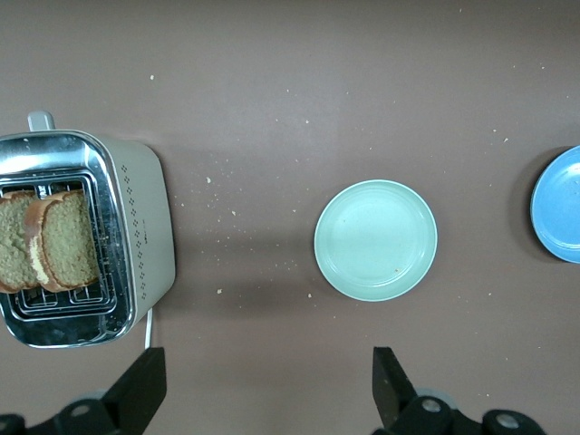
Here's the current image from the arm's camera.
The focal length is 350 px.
To find the toaster in a copy of this photo rotated 180 degrees, should you look on the right or left? Right
Which direction, right or left, would a camera pan that heads toward the toaster? Left
